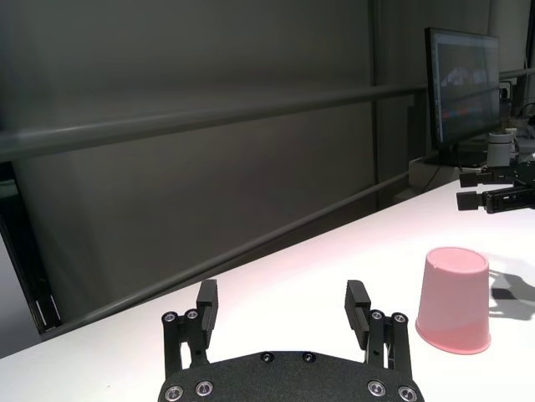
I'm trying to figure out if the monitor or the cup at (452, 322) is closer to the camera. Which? cup
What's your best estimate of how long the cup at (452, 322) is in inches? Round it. 4
